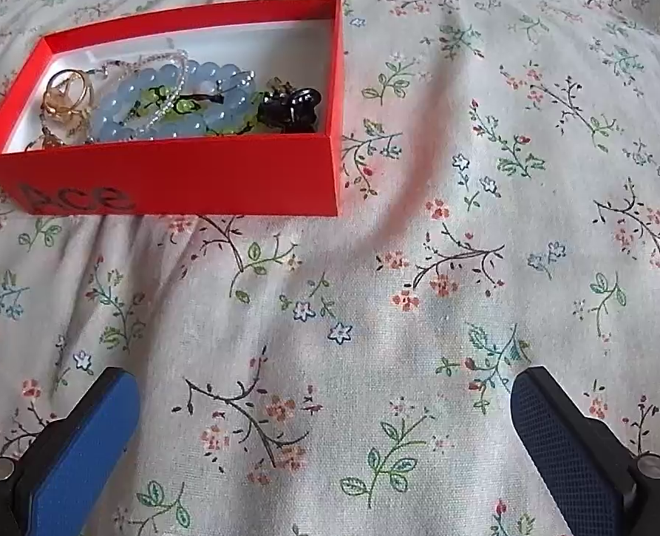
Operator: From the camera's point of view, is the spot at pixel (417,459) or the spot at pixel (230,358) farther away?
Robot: The spot at pixel (230,358) sits farther back.
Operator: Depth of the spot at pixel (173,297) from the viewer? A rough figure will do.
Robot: That's 19 centimetres.
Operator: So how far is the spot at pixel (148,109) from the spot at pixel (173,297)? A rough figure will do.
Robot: Roughly 9 centimetres in a straight line.
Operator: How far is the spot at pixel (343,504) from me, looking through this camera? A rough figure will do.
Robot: About 15 centimetres from the camera.
